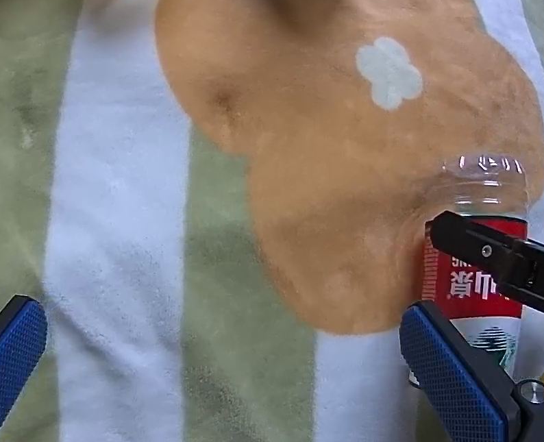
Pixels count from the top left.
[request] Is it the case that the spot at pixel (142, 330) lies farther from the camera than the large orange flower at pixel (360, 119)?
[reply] no
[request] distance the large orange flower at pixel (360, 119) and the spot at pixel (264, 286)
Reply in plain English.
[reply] The spot at pixel (264, 286) lies at a distance from the large orange flower at pixel (360, 119) of about 4.0 inches.
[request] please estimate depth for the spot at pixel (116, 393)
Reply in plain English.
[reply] The spot at pixel (116, 393) sits 6.6 inches from the camera.
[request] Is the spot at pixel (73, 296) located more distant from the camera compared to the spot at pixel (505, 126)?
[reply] no
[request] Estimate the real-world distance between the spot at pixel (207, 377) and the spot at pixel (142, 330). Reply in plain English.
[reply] The spot at pixel (142, 330) lies at a distance from the spot at pixel (207, 377) of about 1.4 inches.
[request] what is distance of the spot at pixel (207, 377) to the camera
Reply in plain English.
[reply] The distance from the camera to the spot at pixel (207, 377) is 7.0 inches.
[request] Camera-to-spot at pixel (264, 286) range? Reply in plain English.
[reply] The distance from the camera to the spot at pixel (264, 286) comes out to 7.5 inches.
